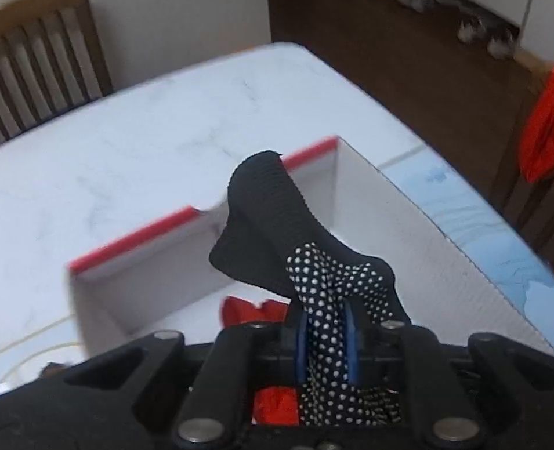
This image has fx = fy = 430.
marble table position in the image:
(50, 169)
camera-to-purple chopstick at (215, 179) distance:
Not visible.
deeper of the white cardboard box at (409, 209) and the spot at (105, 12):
The spot at (105, 12).
